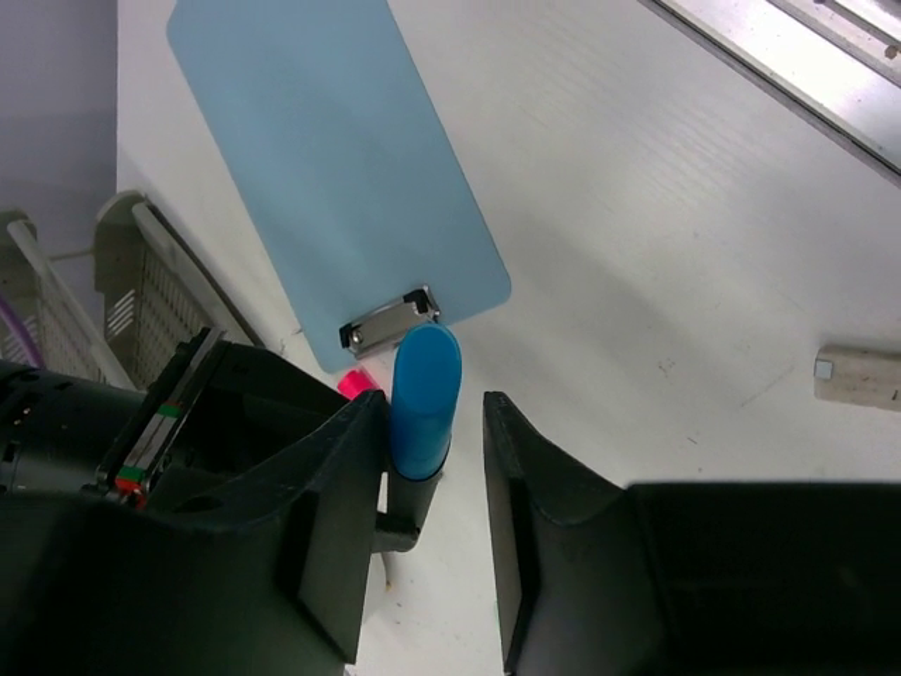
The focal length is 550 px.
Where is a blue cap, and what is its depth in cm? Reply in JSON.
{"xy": [430, 362], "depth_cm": 12.5}
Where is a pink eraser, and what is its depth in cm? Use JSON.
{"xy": [358, 379], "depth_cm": 41.9}
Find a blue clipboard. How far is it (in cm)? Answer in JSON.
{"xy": [307, 88], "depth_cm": 36.2}
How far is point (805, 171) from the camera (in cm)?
20.6
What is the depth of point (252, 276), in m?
0.485
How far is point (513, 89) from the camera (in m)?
0.271
